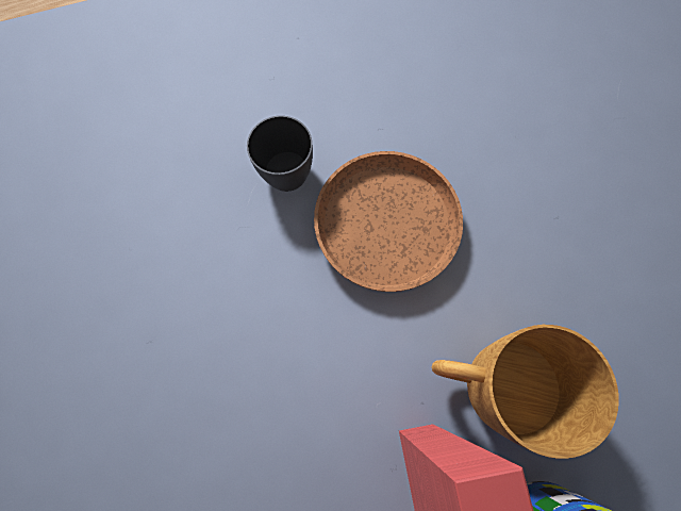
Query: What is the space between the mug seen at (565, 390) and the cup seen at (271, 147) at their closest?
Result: 17.5 cm.
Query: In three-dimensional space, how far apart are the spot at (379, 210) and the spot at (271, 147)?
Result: 10.8 cm.
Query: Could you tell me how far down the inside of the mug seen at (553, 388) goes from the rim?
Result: 6.6 cm.
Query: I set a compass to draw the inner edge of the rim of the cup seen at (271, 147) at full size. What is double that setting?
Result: 4.9 cm.
